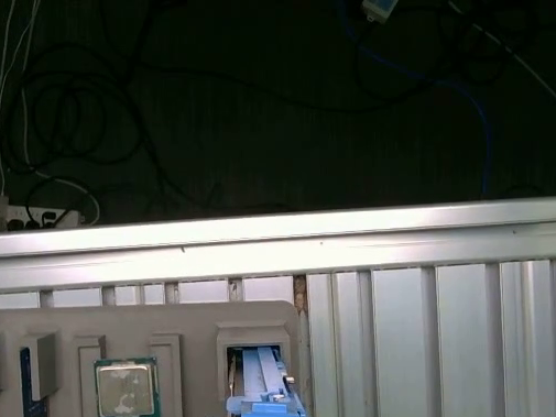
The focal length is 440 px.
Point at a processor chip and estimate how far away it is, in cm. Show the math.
Pixel: (126, 382)
Opposite edges: (97, 391), (155, 388)
Apparent span = √((155 − 97)² + (391 − 388)²) = 58 px
Actual span ≈ 3.4 cm
Depth = focal length × actual span / apparent span = 440 × 3.4 / 58 = 25.8 cm
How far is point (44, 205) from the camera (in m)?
1.111
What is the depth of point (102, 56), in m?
1.099
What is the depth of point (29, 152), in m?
1.114
